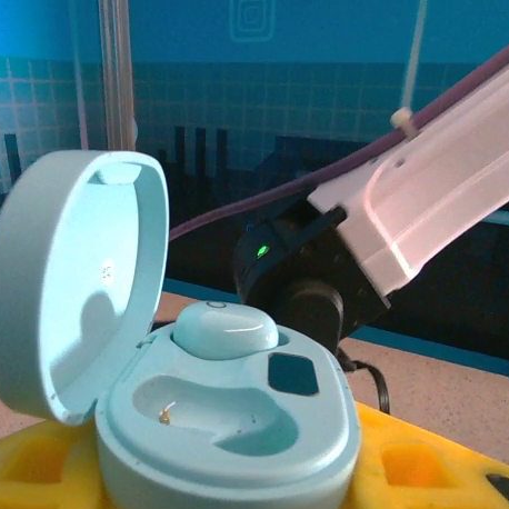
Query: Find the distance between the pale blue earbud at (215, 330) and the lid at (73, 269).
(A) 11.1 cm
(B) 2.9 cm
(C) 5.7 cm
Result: (B) 2.9 cm
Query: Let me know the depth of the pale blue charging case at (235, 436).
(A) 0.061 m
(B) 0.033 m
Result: (A) 0.061 m
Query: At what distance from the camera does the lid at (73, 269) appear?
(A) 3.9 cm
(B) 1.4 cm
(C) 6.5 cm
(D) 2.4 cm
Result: (C) 6.5 cm
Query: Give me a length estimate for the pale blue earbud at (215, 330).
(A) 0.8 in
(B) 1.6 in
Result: (A) 0.8 in
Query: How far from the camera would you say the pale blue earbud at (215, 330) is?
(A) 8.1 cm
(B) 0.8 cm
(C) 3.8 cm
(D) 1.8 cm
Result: (A) 8.1 cm
